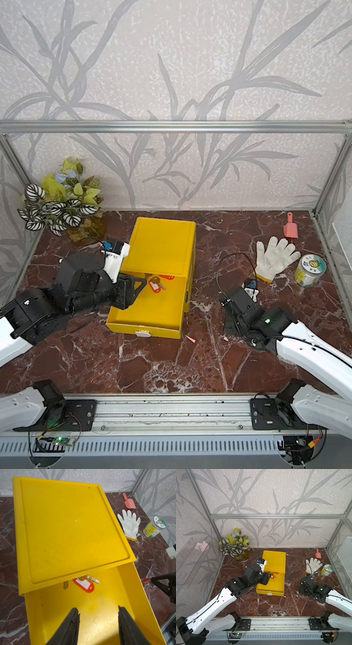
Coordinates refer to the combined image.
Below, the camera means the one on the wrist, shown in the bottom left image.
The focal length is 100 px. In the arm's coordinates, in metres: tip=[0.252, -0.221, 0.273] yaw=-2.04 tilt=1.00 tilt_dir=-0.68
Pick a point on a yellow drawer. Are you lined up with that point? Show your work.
Yellow drawer: pixel (65, 606)
Where the gripper would land if lowered vertically: (88, 612)
Error right in the image ≈ -0.031 m
Error up in the image ≈ 0.010 m
Image right, in the arm's axes = (cos(yaw), sin(yaw)) = (cos(-2.04), sin(-2.04)) = (-0.452, -0.892)
Image up, in the arm's axes = (-sin(yaw), cos(yaw)) = (0.892, -0.452)
Move = error right × image right + error up × image up = -0.031 × (-0.452, -0.892) + 0.010 × (0.892, -0.452) = (0.023, 0.023) m
Target = tip + move = (0.252, -0.221) + (0.023, 0.023) = (0.275, -0.198) m
Distance to move = √(0.023² + 0.023²) = 0.033 m
Lined up (within 0.02 m)? 0.033 ≥ 0.02, so no
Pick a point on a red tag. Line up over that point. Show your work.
Red tag: pixel (84, 585)
Where the gripper would land if lowered vertically: (88, 612)
Error right in the image ≈ 0.003 m
Error up in the image ≈ 0.047 m
Image right, in the arm's axes = (cos(yaw), sin(yaw)) = (cos(-2.04), sin(-2.04)) = (-0.452, -0.892)
Image up, in the arm's axes = (-sin(yaw), cos(yaw)) = (0.892, -0.452)
Move = error right × image right + error up × image up = 0.003 × (-0.452, -0.892) + 0.047 × (0.892, -0.452) = (0.041, -0.024) m
Target = tip + move = (0.252, -0.221) + (0.041, -0.024) = (0.293, -0.245) m
Distance to move = √(0.041² + (-0.024)²) = 0.048 m
Lined up before the move (within 0.02 m)? 0.048 ≥ 0.02, so no
